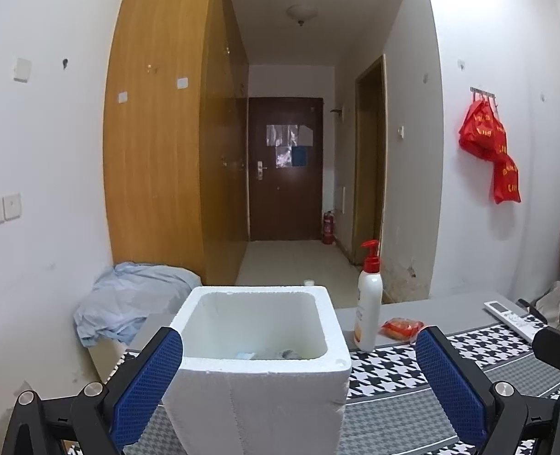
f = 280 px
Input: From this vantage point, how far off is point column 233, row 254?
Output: About 2.53 metres.
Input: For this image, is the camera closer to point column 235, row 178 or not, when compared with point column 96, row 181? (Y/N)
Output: N.
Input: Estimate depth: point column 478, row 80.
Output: About 1.16 metres.
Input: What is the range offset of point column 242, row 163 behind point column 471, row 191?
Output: About 2.02 metres.
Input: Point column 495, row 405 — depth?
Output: About 0.05 metres.
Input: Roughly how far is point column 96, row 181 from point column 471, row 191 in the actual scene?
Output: About 2.04 metres.
